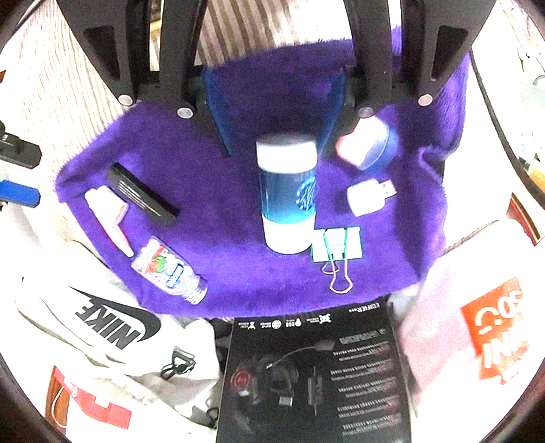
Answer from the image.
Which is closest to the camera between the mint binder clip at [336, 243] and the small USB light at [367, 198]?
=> small USB light
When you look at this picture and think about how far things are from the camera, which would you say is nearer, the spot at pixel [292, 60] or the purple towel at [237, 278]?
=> spot at pixel [292, 60]
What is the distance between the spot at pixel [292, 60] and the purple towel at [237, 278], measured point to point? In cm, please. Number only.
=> 19.9
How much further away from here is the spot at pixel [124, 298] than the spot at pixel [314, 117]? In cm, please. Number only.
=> 7.6
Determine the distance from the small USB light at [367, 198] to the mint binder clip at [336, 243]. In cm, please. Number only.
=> 4.9
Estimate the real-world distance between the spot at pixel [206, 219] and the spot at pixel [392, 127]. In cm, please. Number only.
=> 16.1
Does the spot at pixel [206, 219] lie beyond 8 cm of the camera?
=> Yep
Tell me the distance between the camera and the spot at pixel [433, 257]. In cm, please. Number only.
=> 14.7
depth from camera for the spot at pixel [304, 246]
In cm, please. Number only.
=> 14.0
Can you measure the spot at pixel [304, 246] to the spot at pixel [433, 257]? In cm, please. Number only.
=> 12.5
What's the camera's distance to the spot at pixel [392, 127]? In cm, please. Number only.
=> 12.2
